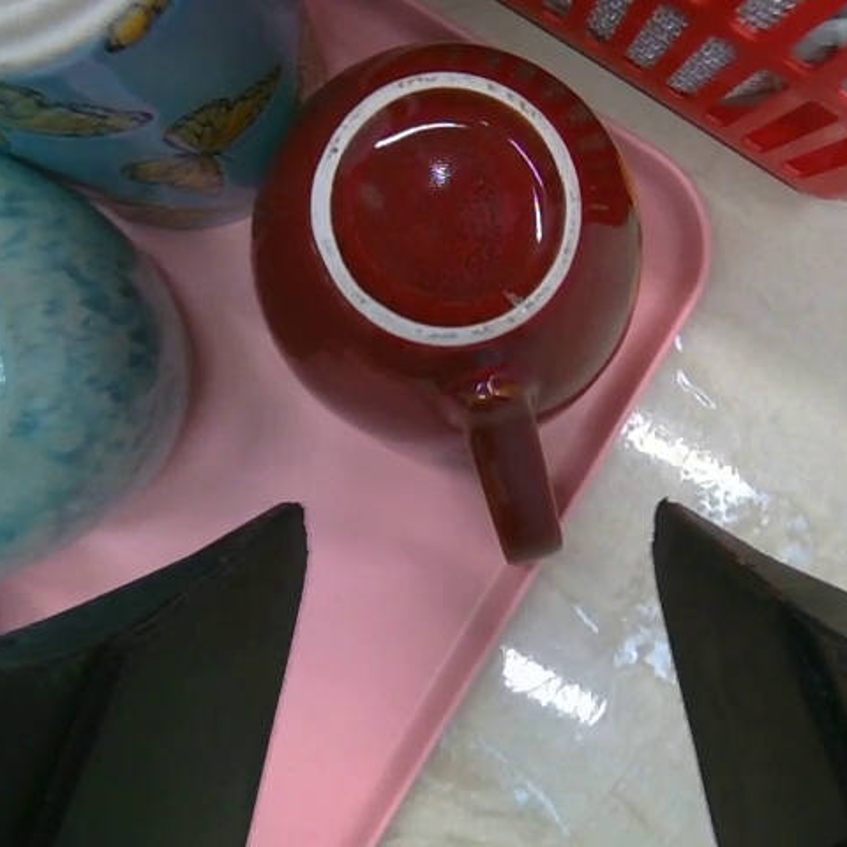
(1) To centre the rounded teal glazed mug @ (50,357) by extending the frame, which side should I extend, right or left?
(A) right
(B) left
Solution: B
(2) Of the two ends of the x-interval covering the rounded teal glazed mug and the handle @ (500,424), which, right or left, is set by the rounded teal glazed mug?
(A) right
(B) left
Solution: B
